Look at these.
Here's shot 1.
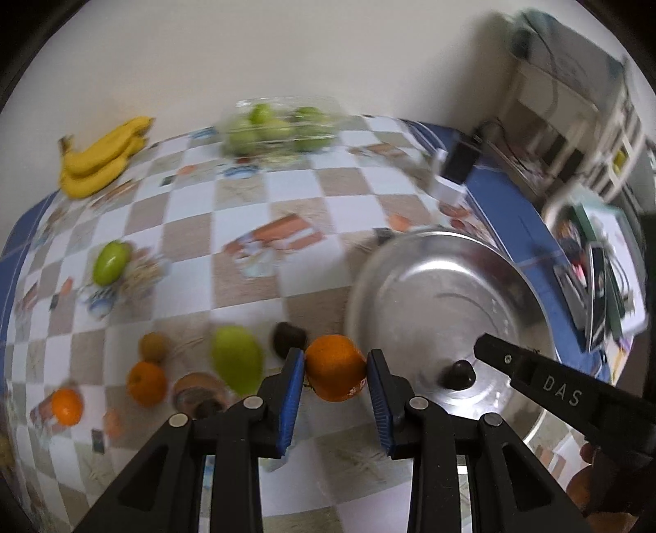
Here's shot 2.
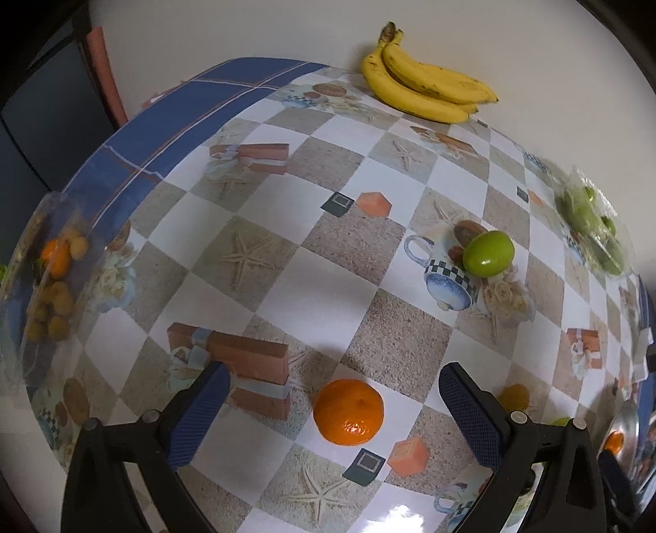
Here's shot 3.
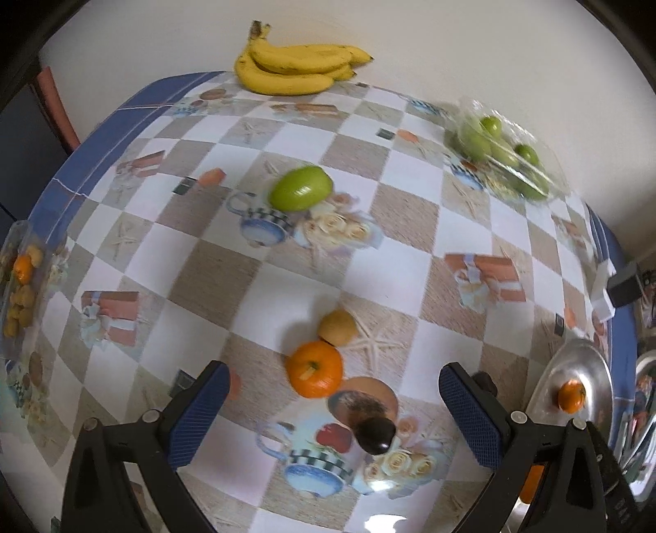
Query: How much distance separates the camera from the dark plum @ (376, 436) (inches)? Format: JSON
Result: {"result_in": 5.5}
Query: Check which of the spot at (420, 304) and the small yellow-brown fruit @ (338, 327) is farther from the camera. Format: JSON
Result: {"result": "spot at (420, 304)"}
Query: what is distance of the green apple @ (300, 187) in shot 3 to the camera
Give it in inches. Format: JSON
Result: {"result_in": 7.5}
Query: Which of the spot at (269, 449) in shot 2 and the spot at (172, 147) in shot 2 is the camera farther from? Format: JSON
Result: {"result": "spot at (172, 147) in shot 2"}
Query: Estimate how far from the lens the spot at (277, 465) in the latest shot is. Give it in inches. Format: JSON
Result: {"result_in": 5.6}
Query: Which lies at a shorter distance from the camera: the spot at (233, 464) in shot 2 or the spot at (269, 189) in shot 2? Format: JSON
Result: {"result": "spot at (233, 464) in shot 2"}
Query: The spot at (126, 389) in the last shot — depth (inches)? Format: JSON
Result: {"result_in": 5.8}
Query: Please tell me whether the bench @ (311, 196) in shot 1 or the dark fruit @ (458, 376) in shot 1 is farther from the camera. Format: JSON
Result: {"result": "bench"}
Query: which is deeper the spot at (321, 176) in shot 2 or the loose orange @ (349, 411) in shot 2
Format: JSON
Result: {"result": "spot at (321, 176) in shot 2"}
